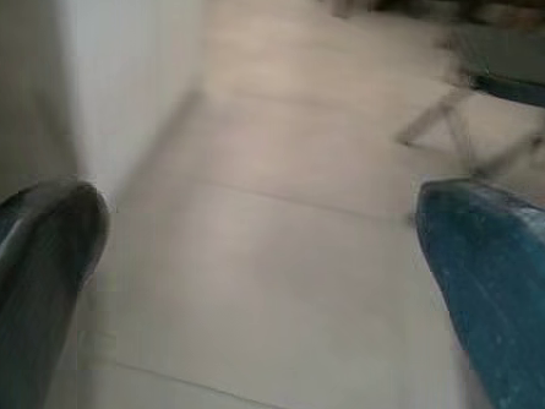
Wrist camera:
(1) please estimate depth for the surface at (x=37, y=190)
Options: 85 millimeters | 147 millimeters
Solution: 85 millimeters
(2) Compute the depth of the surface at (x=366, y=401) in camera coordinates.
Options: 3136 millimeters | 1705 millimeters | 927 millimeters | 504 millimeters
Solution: 927 millimeters
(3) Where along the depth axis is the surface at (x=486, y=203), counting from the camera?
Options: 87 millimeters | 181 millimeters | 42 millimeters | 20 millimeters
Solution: 87 millimeters
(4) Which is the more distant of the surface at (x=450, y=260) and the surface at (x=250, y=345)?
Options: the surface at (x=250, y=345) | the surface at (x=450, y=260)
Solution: the surface at (x=250, y=345)
